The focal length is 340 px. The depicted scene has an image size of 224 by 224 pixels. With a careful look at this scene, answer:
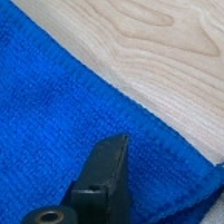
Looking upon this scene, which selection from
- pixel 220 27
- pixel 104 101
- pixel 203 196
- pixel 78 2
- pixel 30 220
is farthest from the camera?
pixel 78 2

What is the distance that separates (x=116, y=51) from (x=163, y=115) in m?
0.04

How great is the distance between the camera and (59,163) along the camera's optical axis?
0.328ft

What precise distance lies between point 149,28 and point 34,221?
103 mm

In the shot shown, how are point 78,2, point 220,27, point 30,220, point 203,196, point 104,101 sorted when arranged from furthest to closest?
point 78,2 → point 220,27 → point 104,101 → point 203,196 → point 30,220

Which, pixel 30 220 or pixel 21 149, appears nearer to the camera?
pixel 30 220

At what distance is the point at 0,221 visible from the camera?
95mm

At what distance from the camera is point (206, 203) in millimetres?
90

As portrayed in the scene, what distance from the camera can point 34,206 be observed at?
96 mm

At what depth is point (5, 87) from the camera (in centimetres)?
12.1

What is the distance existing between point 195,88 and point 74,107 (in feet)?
0.16

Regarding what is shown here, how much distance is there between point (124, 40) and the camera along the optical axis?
145mm

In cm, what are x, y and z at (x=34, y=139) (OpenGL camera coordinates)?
(-2.3, -0.9, -10.5)

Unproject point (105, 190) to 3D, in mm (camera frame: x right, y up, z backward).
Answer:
(-1, -16, -68)

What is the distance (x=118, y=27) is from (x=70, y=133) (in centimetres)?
6.5

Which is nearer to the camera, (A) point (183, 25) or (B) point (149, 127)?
(B) point (149, 127)

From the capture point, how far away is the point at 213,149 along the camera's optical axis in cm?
11.4

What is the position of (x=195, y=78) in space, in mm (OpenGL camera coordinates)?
(33, 13, -129)

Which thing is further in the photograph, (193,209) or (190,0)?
(190,0)

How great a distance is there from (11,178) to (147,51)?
7.3cm

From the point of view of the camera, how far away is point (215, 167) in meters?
0.09

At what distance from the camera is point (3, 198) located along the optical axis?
0.10 metres
